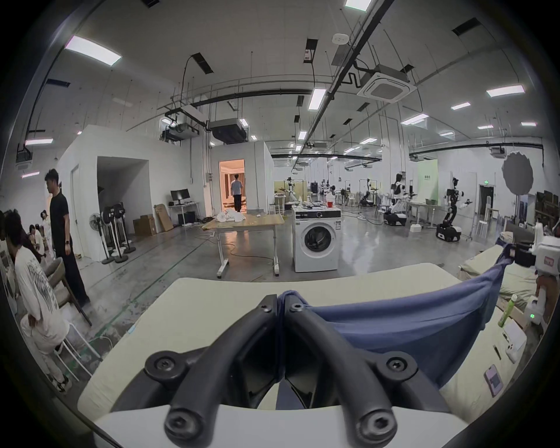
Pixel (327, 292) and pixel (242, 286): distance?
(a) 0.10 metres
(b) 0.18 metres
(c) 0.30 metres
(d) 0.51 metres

d

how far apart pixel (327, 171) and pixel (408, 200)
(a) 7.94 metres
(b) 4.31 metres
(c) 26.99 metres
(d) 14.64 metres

b

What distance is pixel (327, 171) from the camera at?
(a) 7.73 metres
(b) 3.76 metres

a

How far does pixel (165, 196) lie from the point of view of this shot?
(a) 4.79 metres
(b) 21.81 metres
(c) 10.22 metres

a

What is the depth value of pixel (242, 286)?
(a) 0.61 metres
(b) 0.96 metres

b

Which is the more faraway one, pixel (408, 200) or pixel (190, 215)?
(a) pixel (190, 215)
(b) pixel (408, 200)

a

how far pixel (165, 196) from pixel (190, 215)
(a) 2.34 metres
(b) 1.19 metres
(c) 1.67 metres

b

